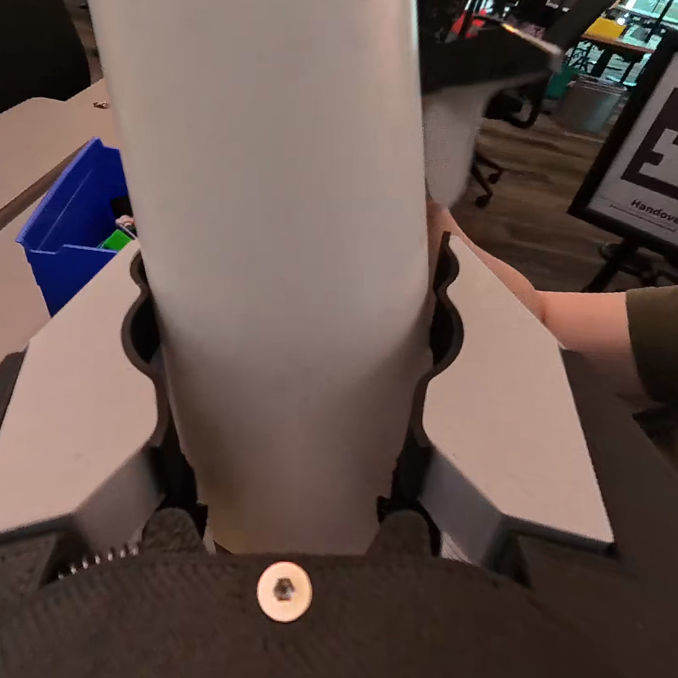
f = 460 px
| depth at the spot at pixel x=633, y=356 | 42.4 centimeters |
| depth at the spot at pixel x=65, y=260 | 34.7 centimeters |
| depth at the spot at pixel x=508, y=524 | 6.7 centimeters |
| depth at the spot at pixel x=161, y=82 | 7.0 centimeters |
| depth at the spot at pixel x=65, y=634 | 5.0 centimeters |
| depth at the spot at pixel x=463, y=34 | 175.6 centimeters |
